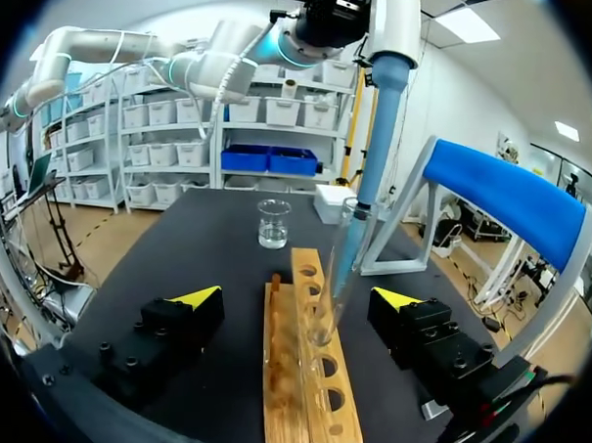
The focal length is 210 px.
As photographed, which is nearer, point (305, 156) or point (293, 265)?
point (293, 265)

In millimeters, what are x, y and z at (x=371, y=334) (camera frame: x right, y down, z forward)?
(106, 161, 246)

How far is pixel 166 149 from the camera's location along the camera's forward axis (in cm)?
157.7

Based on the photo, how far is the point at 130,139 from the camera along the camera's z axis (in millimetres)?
1851

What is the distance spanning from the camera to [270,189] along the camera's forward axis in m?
2.02

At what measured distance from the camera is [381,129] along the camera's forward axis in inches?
3.42

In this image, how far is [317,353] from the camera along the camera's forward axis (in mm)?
142

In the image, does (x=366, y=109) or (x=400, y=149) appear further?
(x=400, y=149)

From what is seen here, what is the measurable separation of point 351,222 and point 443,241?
164.5 cm

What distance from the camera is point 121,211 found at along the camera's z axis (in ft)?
6.01

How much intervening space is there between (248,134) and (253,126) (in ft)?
1.85

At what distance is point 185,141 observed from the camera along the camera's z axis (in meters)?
1.65

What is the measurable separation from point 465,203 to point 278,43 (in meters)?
3.30

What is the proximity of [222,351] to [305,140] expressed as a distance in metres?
2.26

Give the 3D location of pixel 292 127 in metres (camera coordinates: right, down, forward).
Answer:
(-0.034, -0.787, 1.608)

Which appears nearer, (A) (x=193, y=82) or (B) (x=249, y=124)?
(A) (x=193, y=82)

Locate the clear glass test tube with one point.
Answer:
(323, 317)

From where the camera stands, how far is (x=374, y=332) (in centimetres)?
25.0
